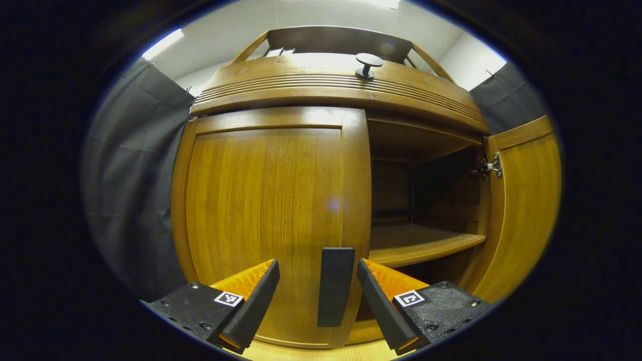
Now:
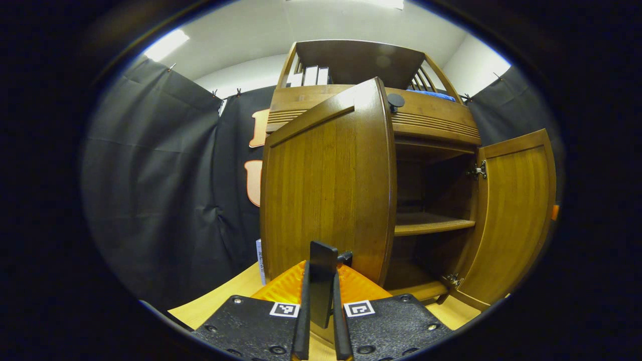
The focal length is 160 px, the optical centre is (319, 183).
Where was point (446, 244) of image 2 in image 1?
[442, 264]
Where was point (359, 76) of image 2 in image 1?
hidden
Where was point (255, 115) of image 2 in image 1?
hidden
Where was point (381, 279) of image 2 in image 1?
on the gripper
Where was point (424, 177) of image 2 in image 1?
[410, 180]
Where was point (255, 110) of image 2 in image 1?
hidden
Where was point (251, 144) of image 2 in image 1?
hidden
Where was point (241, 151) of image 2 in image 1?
hidden
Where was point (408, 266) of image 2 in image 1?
hidden
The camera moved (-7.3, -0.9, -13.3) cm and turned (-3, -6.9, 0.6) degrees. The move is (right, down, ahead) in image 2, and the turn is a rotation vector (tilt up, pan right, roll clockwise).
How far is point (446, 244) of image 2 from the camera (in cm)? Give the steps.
In image 1: (442, 264)
Lens distortion: too large to triangulate
Depth by eye ≈ 38.3 cm
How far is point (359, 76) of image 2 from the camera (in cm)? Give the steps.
In image 1: hidden, so can't triangulate
Depth by eye ≈ 65.8 cm
